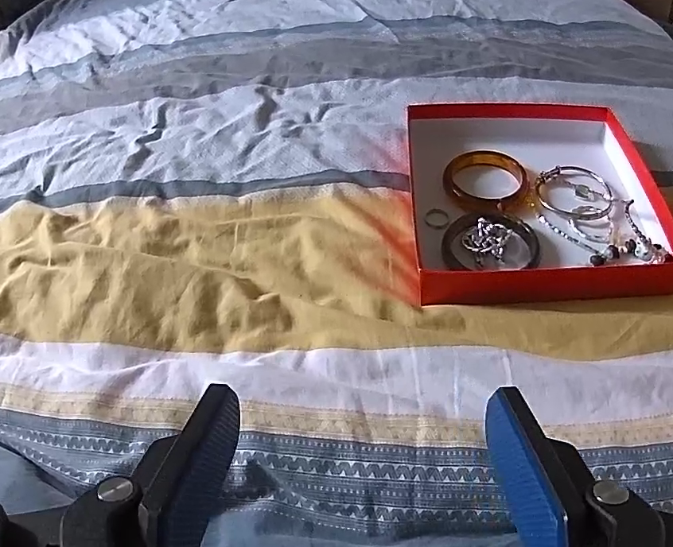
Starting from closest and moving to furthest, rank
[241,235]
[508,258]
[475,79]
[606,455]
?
[606,455] → [508,258] → [241,235] → [475,79]

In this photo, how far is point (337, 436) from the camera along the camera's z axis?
257 millimetres

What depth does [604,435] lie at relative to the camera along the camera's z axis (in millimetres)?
240

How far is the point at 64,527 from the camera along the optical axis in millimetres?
63

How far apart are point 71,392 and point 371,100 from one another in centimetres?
41.2

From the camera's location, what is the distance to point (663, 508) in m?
0.204

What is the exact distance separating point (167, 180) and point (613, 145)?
0.436 m

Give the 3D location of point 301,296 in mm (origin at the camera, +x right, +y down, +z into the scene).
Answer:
(-25, 16, 350)

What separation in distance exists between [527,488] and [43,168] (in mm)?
601

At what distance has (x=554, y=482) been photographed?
0.076 meters

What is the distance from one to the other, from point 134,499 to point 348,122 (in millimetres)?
462

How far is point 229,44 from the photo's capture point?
70.1 centimetres

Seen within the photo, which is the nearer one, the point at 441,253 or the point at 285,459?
the point at 285,459

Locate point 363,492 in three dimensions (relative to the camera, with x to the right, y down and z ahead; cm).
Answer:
(1.3, 11.5, 24.0)

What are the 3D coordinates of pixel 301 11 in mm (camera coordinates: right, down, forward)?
(-68, -466, 786)

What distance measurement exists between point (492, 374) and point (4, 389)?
342mm

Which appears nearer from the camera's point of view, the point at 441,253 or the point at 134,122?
the point at 441,253

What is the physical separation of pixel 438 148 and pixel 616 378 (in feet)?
0.881

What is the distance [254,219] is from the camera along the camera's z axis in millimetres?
404

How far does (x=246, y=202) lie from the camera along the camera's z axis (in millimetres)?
424

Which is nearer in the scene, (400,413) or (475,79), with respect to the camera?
(400,413)

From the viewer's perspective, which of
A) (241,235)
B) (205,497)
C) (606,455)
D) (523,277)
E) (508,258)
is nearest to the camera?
(205,497)

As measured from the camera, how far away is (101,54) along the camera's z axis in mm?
777
